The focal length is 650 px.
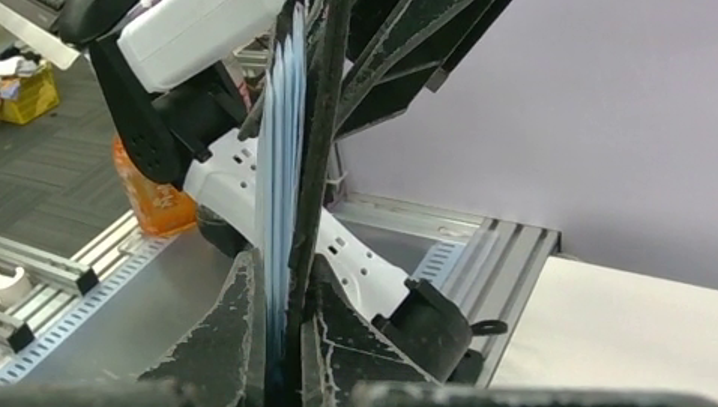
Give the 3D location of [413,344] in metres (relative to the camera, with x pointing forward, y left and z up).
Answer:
(0.489, -0.039, -0.104)

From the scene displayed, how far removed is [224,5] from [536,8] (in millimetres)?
372

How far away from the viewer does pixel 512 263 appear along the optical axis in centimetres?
75.2

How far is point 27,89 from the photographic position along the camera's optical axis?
3.26 m

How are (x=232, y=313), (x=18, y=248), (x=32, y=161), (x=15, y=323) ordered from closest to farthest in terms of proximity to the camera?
1. (x=232, y=313)
2. (x=15, y=323)
3. (x=18, y=248)
4. (x=32, y=161)

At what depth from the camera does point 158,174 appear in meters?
0.51

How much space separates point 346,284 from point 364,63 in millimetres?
326

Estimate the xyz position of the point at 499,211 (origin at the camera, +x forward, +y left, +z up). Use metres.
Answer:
(0.815, -0.169, -0.009)

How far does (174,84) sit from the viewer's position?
18.01 inches

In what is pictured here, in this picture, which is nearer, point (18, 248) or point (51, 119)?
point (18, 248)

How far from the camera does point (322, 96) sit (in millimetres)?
100

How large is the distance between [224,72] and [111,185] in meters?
2.27

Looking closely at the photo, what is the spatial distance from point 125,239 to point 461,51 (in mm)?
755

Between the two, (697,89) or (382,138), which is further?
(382,138)

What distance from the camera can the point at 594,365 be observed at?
0.62 meters

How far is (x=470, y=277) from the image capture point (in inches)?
29.24

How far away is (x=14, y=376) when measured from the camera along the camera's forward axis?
70.5cm

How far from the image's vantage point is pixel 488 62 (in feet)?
2.31

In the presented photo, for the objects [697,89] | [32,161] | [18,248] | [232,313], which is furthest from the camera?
[32,161]

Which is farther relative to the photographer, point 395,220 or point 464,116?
point 395,220

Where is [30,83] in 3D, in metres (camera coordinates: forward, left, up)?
(3.267, 1.742, 0.638)

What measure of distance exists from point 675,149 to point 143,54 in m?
0.51

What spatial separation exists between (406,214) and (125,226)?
0.41 m
